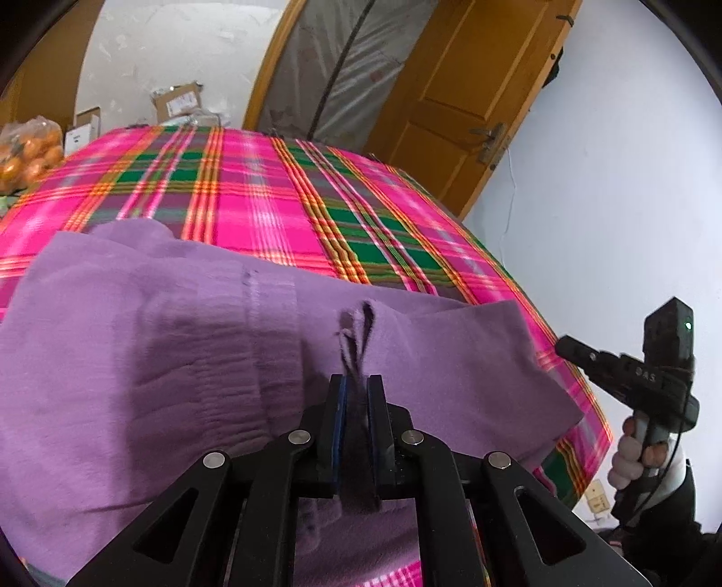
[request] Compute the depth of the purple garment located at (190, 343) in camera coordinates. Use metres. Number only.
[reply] 0.109
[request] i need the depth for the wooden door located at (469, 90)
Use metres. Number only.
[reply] 0.844
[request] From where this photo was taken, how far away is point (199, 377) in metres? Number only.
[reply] 0.102
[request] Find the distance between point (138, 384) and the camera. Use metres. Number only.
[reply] 0.086
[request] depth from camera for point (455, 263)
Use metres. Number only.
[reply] 0.351
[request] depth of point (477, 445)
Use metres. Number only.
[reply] 0.143
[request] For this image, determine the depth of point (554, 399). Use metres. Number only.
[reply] 0.189
